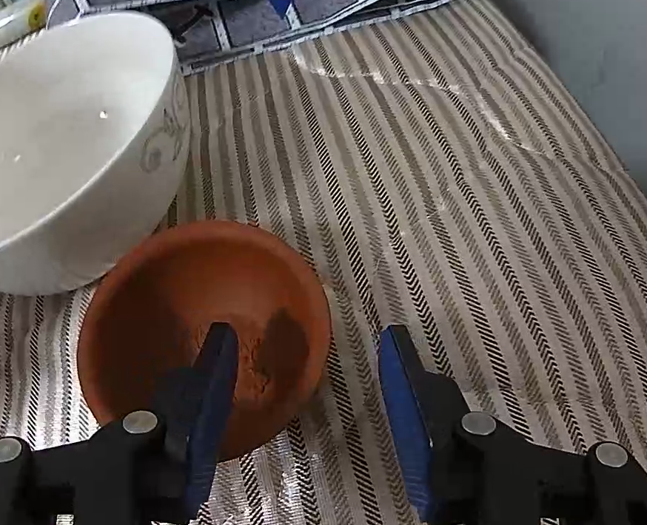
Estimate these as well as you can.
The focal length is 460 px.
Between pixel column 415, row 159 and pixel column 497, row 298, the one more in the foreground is pixel column 497, row 298.
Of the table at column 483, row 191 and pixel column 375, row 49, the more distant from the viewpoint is pixel column 375, row 49.
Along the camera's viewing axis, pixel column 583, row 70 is 32cm out.
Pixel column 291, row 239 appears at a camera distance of 16cm.
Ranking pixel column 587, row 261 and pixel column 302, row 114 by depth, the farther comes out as pixel column 302, row 114.
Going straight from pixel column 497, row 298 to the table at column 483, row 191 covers 4cm.
